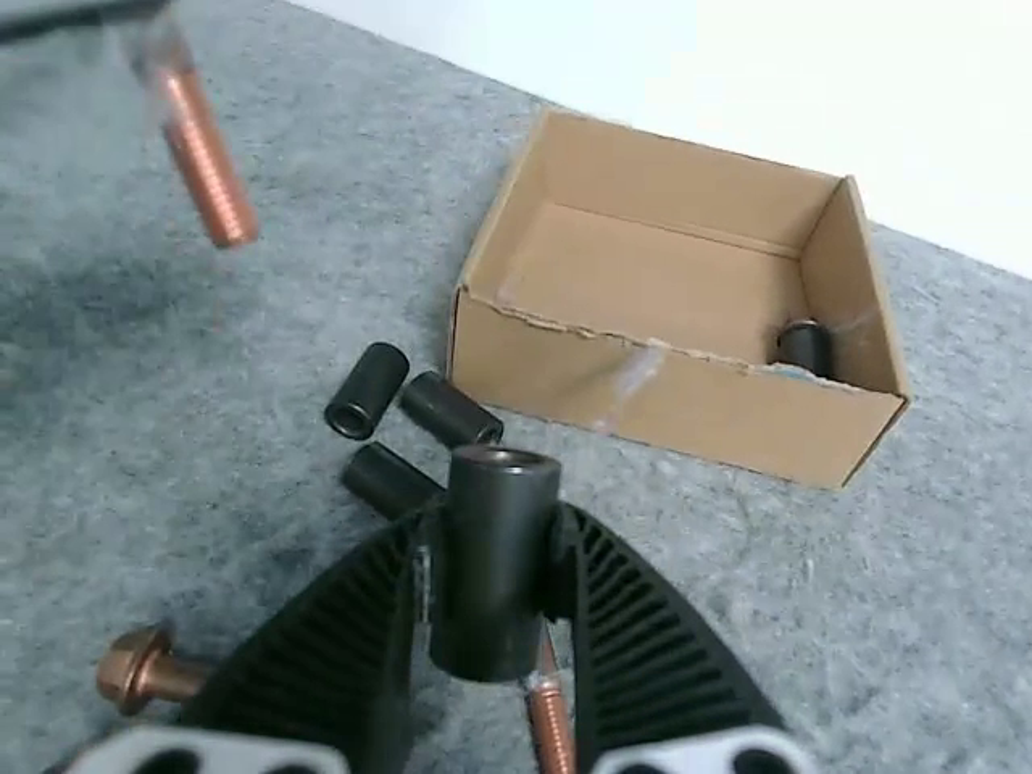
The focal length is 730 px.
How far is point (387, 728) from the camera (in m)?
0.083
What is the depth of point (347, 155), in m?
0.387
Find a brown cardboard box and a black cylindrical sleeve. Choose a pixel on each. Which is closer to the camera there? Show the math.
Brown cardboard box: at (645, 387), depth ≈ 24.8 cm
Black cylindrical sleeve: at (489, 597), depth ≈ 11.7 cm
Depths: 11.7 < 24.8
Closer to the camera: black cylindrical sleeve
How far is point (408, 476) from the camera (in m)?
0.230
